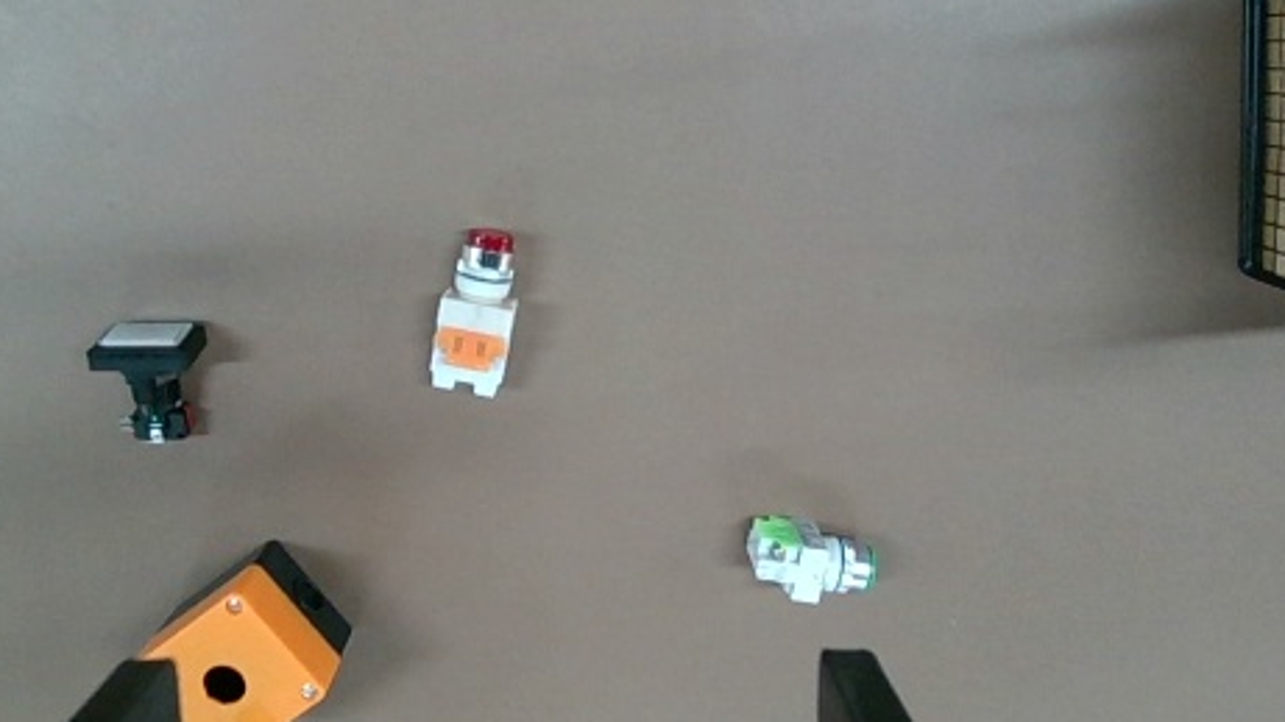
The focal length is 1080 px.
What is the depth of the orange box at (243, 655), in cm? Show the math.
Physical size ≈ 7.7 cm
Opposite edges: (199, 598), (294, 719)
Size in pixels = √((294 - 199)² + (719 - 598)²) = 154 px
Distance = focal length · physical size / size in pixels = 1080 · 7.7 / 154 = 54.0 cm
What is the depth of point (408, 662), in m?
0.60
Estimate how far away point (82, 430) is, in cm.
57.9
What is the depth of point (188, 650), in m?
0.54
